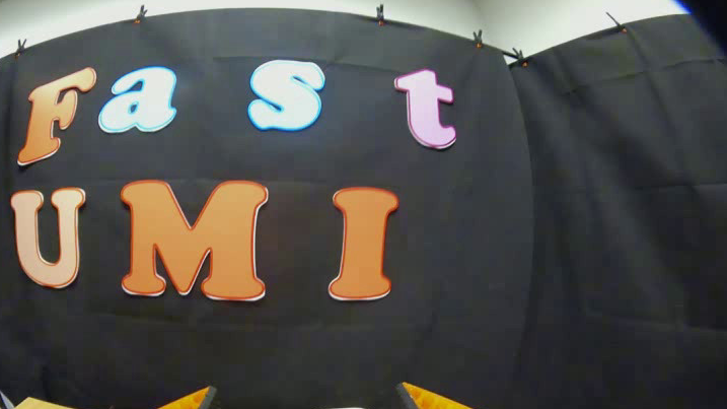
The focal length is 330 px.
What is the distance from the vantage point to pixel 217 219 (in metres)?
0.679

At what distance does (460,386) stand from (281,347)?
0.532 meters

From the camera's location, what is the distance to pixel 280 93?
30.66 inches

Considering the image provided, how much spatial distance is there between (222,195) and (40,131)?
0.640 m

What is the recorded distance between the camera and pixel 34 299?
0.510 metres

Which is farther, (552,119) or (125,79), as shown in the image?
(552,119)

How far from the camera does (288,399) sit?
650 mm

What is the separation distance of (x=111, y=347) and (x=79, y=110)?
740 millimetres

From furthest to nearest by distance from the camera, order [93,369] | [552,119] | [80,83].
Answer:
[552,119], [80,83], [93,369]

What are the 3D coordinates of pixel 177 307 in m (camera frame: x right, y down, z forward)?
(-0.411, 0.254, 0.623)

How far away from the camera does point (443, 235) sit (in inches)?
32.91

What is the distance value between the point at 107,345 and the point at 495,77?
57.18 inches

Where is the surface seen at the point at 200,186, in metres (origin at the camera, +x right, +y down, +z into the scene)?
(-0.361, -0.057, 0.683)

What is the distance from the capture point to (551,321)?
0.801 meters

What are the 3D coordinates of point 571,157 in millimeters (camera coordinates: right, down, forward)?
(616, -182, 833)

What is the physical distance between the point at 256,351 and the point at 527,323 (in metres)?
0.785

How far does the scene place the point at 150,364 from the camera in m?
0.574

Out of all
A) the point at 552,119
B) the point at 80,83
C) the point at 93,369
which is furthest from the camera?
the point at 552,119

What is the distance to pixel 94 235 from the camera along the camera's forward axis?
0.591m

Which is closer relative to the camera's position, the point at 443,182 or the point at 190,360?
the point at 190,360

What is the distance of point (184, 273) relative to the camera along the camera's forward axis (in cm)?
63.8

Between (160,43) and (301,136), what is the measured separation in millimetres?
549

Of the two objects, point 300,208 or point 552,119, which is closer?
point 300,208
